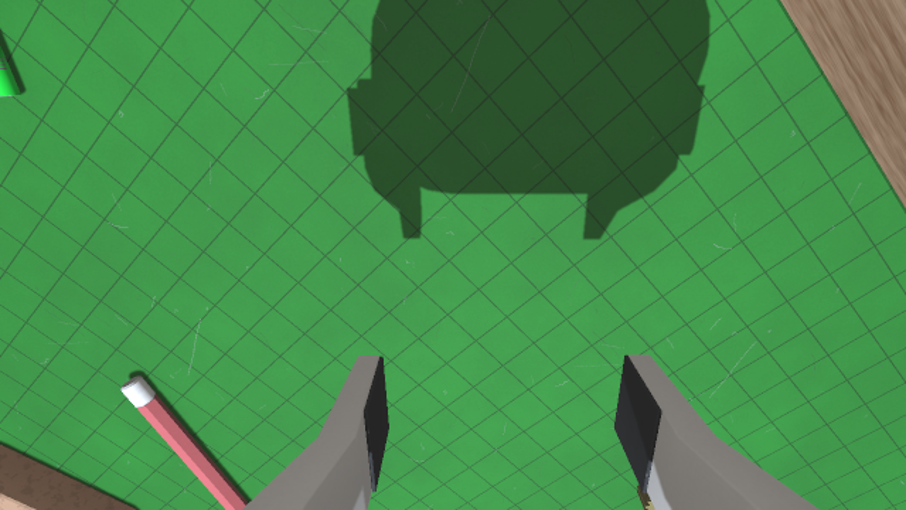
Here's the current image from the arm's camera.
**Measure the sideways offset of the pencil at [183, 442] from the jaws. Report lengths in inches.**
My estimate is 5.8 inches to the left.

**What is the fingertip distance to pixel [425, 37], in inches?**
4.6 inches.

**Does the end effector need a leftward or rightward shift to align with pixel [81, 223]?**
Looks like left.

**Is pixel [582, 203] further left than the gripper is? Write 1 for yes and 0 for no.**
0

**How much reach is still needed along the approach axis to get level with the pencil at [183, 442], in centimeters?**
Around 7.2 centimeters to go.

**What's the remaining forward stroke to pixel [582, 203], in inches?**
Approximately 2.8 inches.

